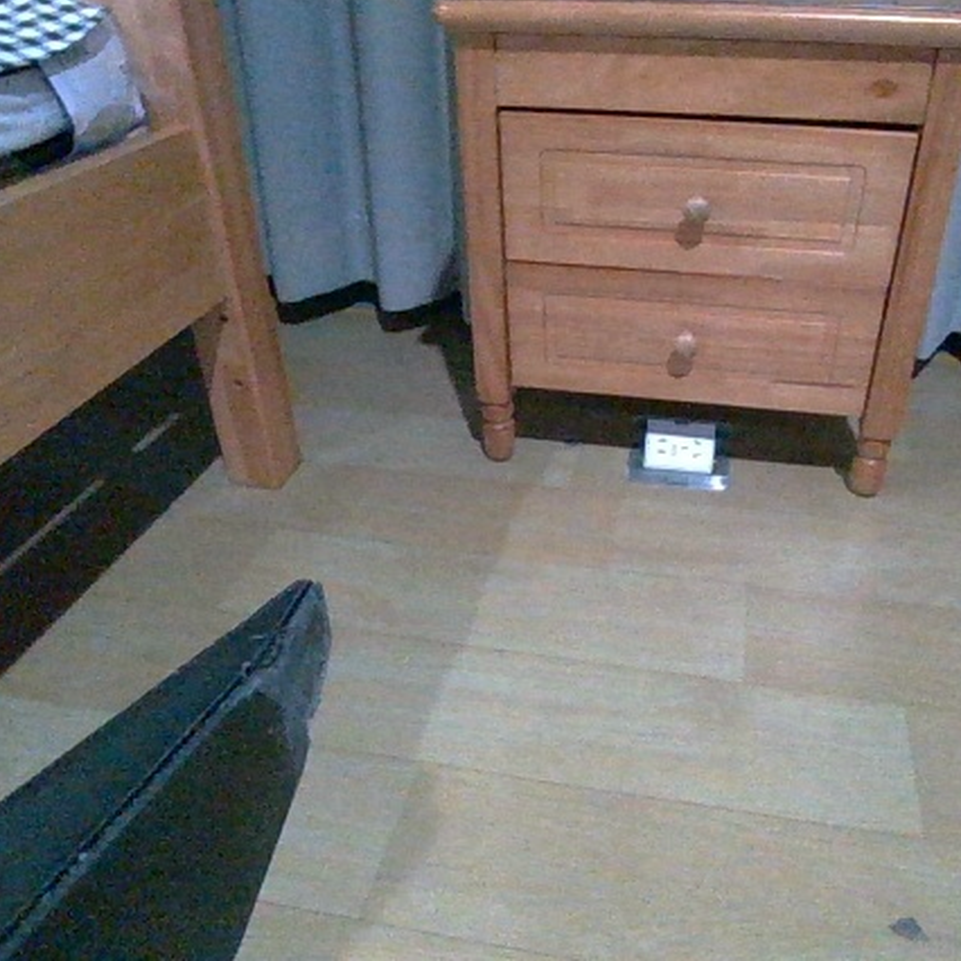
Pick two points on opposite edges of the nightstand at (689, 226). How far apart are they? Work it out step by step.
Actual size: about 44.6 cm
Edges: (467, 219), (940, 235)
Size in the image = sqrt((940 - 467)^2 + (235 - 219)^2) = 473 px
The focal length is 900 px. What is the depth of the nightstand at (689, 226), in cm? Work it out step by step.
Distance from the camera = focal length * actual size / size in the image = 900 * 44.6 / 473 = 84.9 cm
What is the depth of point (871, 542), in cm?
92.5
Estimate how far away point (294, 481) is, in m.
1.00
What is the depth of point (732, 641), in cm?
80.6
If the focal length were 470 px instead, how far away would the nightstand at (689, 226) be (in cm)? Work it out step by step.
Distance from the camera = focal length * actual size / size in the image = 470 * 44.6 / 473 = 44.3 cm
